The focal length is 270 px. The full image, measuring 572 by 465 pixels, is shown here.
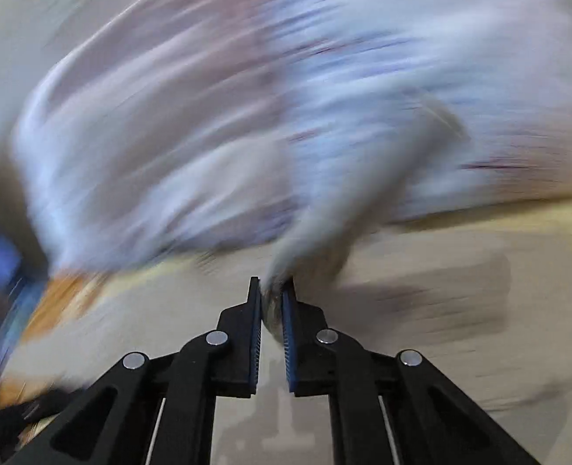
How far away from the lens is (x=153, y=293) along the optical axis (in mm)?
291

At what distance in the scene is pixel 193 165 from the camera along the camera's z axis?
271 millimetres

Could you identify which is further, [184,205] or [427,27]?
[184,205]

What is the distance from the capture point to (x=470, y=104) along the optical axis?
0.159 metres

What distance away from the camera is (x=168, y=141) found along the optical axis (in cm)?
25.6

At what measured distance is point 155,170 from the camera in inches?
10.75

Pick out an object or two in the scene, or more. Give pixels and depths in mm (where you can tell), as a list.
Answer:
- yellow bedspread [557,217]
- heavily blurred floral pillow [272,85]: 242 mm

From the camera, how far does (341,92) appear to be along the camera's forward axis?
0.666 feet

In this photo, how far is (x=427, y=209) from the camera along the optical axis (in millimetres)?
219

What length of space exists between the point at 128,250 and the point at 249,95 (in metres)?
0.265

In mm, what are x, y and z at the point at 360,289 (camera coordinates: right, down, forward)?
(61, 47, 212)

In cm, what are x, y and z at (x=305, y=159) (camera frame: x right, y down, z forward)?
(2.0, -7.2, 26.3)

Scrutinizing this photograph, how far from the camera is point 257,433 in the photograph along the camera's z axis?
0.500ft

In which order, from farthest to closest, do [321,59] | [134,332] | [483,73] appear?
[134,332] → [321,59] → [483,73]

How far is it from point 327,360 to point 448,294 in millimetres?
153

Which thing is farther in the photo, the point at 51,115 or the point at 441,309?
the point at 51,115

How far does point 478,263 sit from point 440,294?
0.044 metres

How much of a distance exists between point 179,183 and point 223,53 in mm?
147
